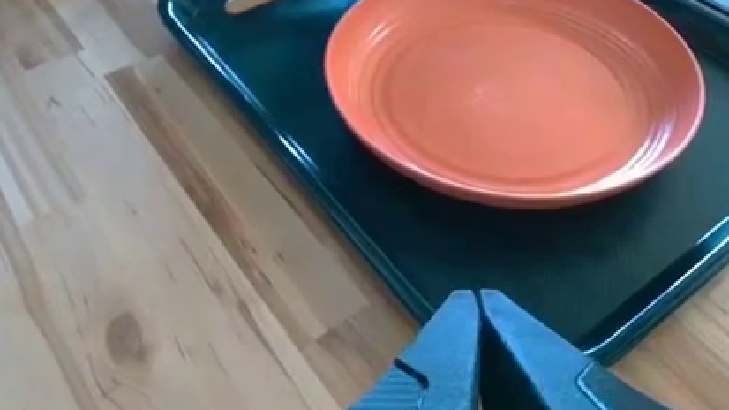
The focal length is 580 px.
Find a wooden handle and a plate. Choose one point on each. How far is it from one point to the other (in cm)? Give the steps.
Wooden handle: pixel (237, 4), depth ≈ 48.2 cm
Plate: pixel (516, 80), depth ≈ 41.7 cm
Difference in the image plane ≈ 23.8 cm
Depth difference = 48.2 − 41.7 = 6.5 cm
Total distance = √(difference in the image plane² + depth difference²) = √(23.8² + 6.5²) = 24.7 cm
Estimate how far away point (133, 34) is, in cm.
45.7
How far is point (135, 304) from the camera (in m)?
0.301
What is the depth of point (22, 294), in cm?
30.2
